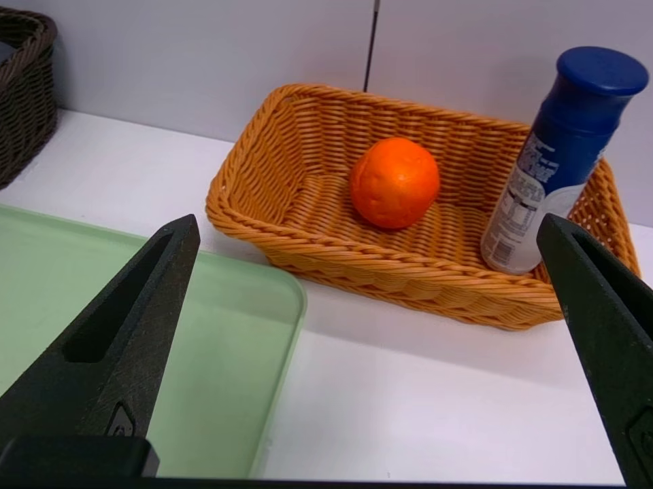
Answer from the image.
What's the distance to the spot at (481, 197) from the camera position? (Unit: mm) 422 millimeters
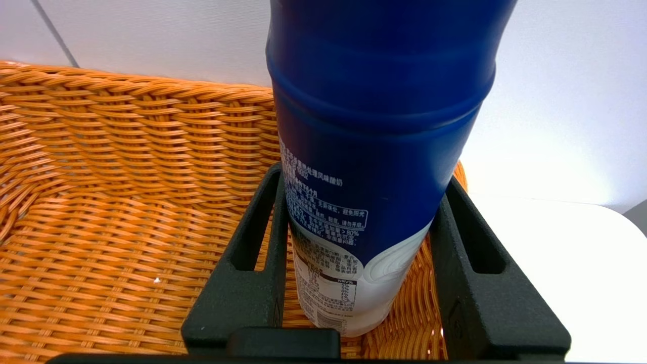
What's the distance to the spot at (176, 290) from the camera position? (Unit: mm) 193 millimeters
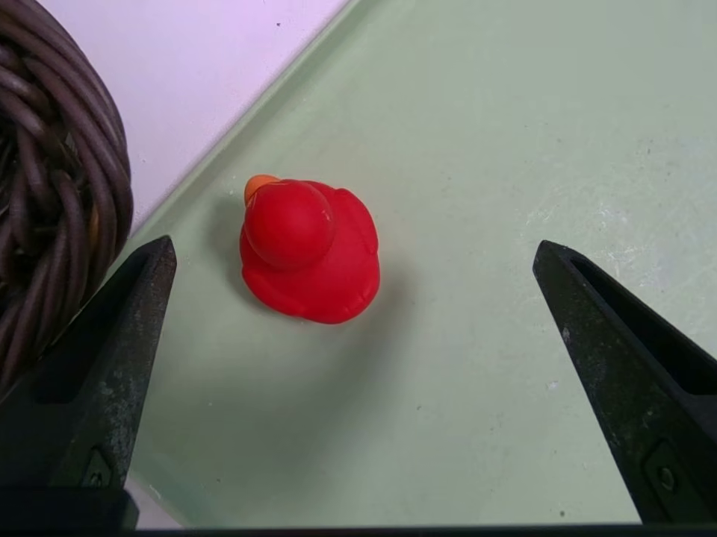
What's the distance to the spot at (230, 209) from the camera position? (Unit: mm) 173 millimeters
